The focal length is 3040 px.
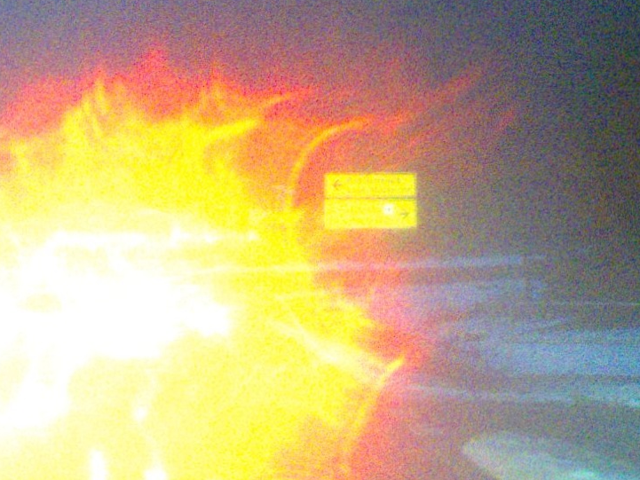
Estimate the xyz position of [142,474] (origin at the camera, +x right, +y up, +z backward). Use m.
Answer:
(-1.93, -2.54, -33.00)

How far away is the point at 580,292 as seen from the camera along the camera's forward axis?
55.5 metres

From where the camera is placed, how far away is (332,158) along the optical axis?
73.1 m

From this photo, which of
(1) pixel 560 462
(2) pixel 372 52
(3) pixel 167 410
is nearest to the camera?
(1) pixel 560 462

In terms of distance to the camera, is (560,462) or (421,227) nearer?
(560,462)

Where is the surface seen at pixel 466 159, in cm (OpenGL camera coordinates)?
(350, 192, -7289)

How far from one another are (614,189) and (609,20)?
218 centimetres

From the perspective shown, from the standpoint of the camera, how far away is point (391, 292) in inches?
2874

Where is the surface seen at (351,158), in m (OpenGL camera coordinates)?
(0.75, 1.94, -73.09)

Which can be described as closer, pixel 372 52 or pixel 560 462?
pixel 560 462

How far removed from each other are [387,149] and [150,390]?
40.3m

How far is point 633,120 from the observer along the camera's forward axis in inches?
1456

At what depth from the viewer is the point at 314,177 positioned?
7304 cm

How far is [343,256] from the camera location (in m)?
73.1

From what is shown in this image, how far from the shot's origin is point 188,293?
109ft

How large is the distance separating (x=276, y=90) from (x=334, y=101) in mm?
1423

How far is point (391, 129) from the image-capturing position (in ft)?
239

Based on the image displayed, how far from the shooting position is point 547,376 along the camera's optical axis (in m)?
38.1

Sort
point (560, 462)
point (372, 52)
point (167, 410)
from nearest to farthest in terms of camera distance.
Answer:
point (560, 462)
point (167, 410)
point (372, 52)

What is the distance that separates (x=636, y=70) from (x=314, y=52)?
36919 millimetres

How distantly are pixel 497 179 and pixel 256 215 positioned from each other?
5.80 metres

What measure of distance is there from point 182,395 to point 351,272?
40138 mm

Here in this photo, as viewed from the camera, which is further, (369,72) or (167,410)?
(369,72)
